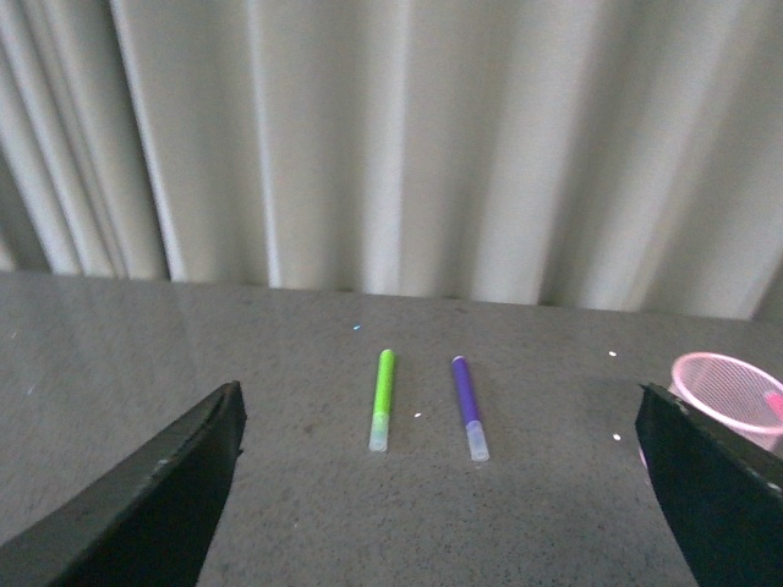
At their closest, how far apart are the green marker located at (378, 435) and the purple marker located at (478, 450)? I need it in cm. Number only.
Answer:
6.2
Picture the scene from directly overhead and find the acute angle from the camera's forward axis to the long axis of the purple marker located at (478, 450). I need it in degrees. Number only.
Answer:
4
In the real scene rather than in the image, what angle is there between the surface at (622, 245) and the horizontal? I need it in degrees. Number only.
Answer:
84
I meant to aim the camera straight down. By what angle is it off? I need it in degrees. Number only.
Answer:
60
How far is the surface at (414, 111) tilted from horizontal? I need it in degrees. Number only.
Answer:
87
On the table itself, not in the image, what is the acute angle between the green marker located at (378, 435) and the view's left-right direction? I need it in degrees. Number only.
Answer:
86
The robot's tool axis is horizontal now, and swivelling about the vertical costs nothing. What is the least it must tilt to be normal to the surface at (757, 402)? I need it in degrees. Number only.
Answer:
12
